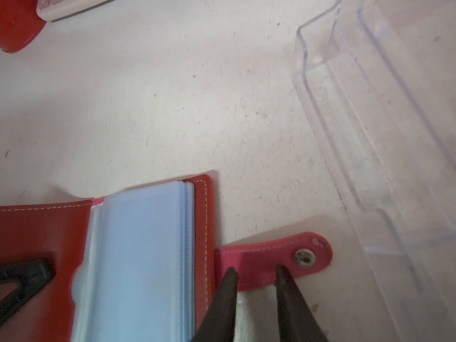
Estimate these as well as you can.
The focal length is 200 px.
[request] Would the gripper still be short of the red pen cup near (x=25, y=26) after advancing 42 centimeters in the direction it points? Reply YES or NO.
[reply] NO
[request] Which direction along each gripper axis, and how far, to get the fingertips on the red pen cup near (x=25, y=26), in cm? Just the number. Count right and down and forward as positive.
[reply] -28.1, -12.2, 21.8
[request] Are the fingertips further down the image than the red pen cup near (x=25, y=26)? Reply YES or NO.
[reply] YES
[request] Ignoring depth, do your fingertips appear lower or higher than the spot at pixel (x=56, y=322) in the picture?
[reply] higher
